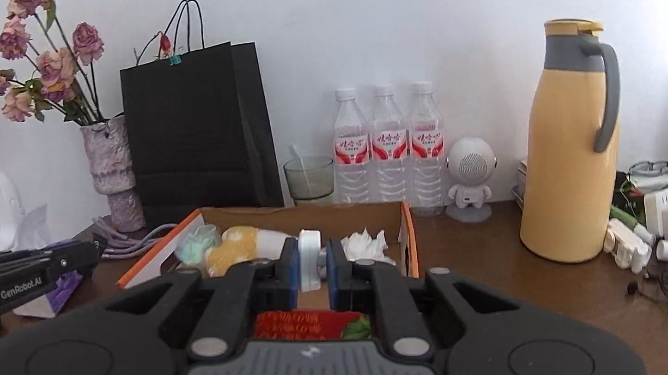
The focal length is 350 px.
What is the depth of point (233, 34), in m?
0.585
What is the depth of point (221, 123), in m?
0.516
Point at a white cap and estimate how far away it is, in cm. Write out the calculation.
Pixel: (310, 259)
Opposite edges: (309, 229), (309, 290)
Span in the image = 290 - 229 = 61 px
Actual span: about 2.4 cm
Depth = focal length * actual span / span in the image = 350 * 2.4 / 61 = 13.8 cm
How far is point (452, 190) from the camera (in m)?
0.550
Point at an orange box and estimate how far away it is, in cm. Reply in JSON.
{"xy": [409, 239], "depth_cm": 37.7}
